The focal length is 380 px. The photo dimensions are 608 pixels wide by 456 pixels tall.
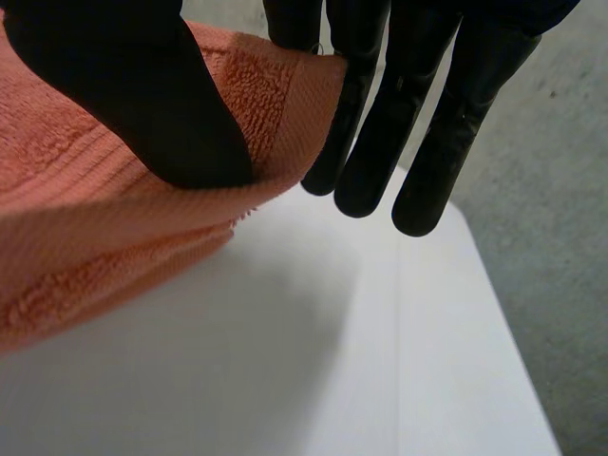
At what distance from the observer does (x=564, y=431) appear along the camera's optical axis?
2.684 feet

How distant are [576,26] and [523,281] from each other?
418mm

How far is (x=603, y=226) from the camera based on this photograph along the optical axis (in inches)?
24.12

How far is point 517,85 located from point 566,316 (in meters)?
0.444

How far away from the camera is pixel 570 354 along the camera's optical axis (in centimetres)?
73.0

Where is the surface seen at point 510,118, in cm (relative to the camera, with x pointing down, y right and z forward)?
(-16.5, 32.6, 57.6)

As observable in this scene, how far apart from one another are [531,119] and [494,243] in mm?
219

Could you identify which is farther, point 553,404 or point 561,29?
point 553,404

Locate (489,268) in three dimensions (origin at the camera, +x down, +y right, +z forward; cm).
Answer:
(8.1, 35.0, 69.0)

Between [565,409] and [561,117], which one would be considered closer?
[561,117]

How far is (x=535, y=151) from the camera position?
1.931 ft

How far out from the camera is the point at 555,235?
63.6cm

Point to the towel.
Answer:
(77, 190)

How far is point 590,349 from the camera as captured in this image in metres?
0.715

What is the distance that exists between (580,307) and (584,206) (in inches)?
8.03

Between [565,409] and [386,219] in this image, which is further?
[565,409]

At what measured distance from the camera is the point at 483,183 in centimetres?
62.7

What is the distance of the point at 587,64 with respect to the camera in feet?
1.724
